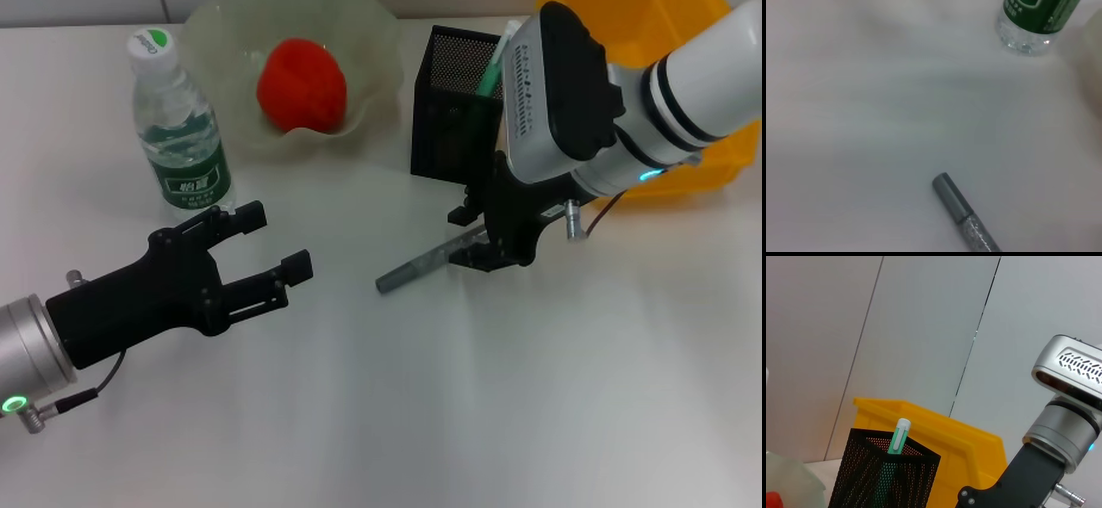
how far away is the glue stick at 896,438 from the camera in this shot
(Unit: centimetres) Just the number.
41.0
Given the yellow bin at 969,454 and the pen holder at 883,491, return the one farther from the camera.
yellow bin
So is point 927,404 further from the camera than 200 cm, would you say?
nope
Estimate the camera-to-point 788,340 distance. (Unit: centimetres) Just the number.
46.5
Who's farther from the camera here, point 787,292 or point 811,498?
point 787,292
